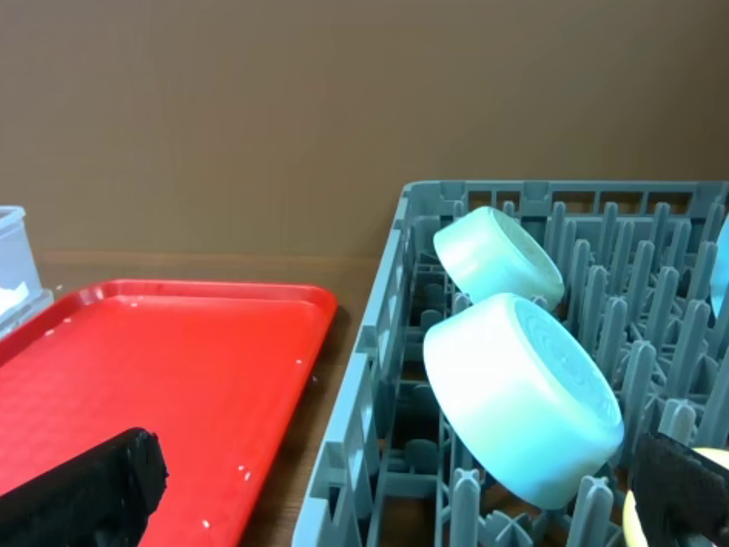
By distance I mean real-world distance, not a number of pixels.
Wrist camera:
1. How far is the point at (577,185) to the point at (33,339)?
approximately 585 millimetres
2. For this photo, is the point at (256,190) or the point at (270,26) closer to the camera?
the point at (270,26)
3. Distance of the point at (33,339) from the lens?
approximately 499 millimetres
